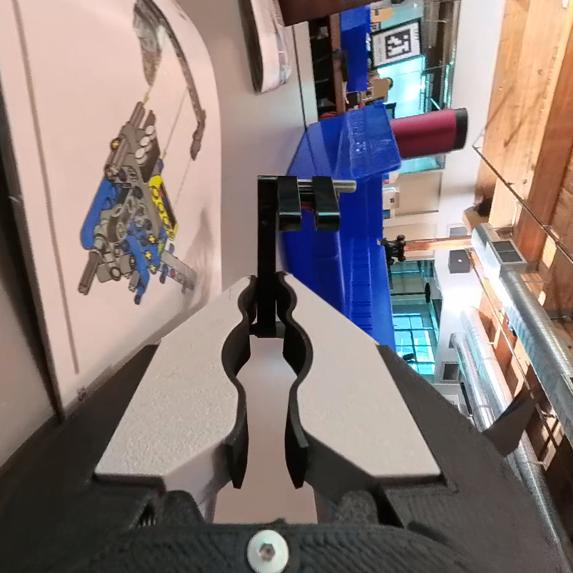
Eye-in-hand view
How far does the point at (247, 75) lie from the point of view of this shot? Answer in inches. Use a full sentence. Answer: In camera coordinates, the point at (247, 75) has a depth of 9.7 in.
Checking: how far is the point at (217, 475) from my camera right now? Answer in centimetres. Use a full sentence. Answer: The range from the camera to the point at (217, 475) is 6.8 cm.
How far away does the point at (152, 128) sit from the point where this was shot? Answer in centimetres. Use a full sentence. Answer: Measured from the camera, the point at (152, 128) is 10.7 cm away.
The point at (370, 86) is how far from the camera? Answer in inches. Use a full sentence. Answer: The range from the camera to the point at (370, 86) is 148.5 in.
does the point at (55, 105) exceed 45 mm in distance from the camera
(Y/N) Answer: Y
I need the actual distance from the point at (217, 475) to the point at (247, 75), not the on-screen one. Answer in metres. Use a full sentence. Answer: The 3D distance between the point at (217, 475) and the point at (247, 75) comes to 0.254 m.
